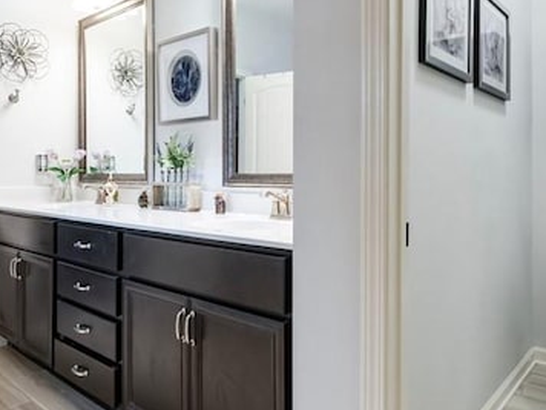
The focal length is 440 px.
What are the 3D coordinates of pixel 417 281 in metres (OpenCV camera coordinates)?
(0.42, 0.22, 1.26)

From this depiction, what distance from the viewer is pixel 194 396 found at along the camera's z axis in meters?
1.46

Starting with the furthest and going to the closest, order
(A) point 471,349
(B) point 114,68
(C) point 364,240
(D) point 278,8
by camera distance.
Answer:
(B) point 114,68, (D) point 278,8, (A) point 471,349, (C) point 364,240

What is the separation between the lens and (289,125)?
1883 millimetres

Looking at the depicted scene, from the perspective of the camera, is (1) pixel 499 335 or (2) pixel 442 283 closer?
(2) pixel 442 283

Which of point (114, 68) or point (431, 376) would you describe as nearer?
point (431, 376)

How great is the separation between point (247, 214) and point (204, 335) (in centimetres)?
75

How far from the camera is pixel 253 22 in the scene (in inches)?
79.7

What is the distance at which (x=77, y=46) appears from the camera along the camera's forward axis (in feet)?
10.1

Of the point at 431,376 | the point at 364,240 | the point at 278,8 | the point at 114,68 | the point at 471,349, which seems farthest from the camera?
the point at 114,68

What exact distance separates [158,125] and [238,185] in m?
0.74

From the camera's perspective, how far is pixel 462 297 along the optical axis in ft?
5.02

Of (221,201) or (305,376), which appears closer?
(305,376)

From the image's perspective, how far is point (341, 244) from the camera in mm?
980

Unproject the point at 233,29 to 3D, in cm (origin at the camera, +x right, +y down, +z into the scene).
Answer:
(-18, -85, 209)

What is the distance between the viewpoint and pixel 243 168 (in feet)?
6.86

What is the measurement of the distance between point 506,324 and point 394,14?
5.27 ft

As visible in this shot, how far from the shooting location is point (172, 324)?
152 centimetres

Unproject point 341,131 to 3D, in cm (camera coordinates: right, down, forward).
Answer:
(15, -16, 96)

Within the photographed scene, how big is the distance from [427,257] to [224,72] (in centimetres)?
133

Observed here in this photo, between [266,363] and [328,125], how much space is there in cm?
67

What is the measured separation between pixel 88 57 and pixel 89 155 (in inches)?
26.0

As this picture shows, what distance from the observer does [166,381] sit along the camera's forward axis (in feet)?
5.15
